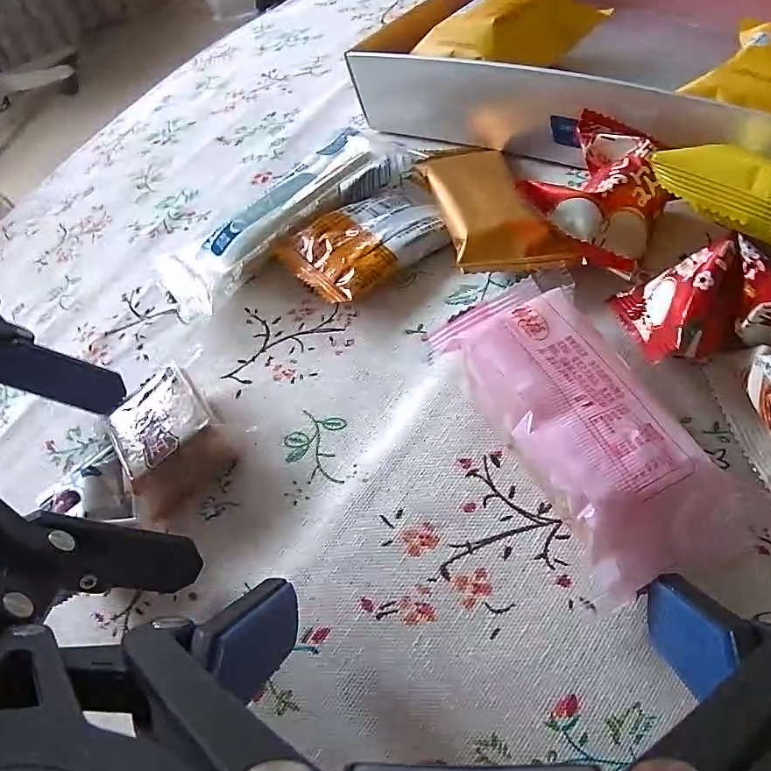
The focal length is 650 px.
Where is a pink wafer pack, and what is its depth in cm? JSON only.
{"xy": [582, 427], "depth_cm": 15.4}
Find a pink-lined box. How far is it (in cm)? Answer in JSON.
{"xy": [564, 103], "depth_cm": 23.1}
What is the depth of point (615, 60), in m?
0.308
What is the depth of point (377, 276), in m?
0.232
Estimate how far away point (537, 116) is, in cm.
24.3
